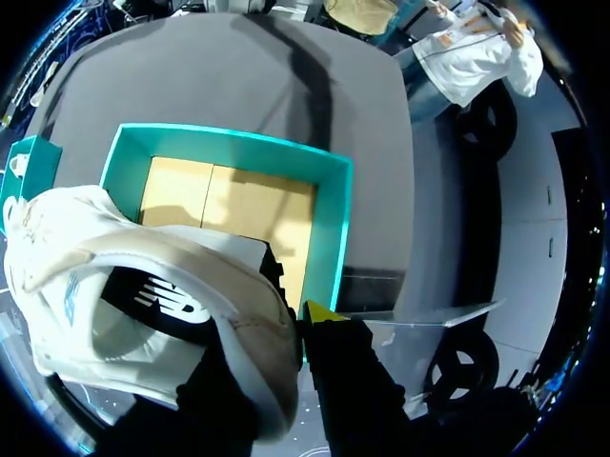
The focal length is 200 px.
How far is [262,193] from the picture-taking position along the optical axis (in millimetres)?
378

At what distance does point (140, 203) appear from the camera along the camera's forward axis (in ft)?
1.03

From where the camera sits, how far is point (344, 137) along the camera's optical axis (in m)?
0.43

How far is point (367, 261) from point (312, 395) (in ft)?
1.22

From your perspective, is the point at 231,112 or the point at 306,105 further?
the point at 306,105

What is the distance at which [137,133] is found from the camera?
0.22 m

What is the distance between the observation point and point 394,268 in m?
0.45

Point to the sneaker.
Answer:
(144,315)

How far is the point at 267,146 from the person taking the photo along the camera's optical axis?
26.1 centimetres

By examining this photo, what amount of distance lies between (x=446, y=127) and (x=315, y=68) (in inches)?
82.31

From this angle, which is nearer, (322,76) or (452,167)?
(322,76)

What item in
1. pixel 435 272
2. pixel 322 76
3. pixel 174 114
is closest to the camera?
pixel 174 114

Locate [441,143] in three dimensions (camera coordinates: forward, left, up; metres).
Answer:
(1.525, -1.443, 0.856)

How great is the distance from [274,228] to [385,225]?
26.0cm

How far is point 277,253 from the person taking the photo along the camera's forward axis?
38.0 cm

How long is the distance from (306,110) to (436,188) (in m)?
1.58

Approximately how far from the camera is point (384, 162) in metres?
0.46

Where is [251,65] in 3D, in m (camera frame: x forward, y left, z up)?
(0.380, 0.122, 0.417)
